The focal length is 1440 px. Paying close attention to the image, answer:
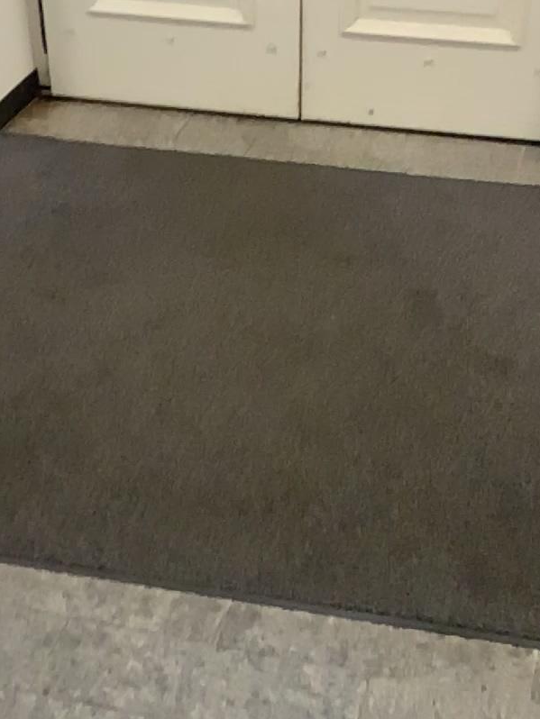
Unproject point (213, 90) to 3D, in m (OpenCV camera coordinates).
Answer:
(-0.19, -0.89, 4.77)

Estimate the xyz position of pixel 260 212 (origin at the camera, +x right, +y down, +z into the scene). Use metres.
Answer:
(-0.03, -0.44, 4.30)

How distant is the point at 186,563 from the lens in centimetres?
297

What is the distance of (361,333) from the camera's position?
3705 millimetres

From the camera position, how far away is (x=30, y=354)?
3.63 metres

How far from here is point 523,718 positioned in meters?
2.60

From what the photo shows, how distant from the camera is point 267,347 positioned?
12.0 feet

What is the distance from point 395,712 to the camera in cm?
262

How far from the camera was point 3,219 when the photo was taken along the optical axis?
14.0 ft

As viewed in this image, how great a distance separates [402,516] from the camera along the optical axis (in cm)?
309

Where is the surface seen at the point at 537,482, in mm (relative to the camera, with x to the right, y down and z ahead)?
(592, 273, 3179)

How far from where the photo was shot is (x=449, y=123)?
4.63 meters
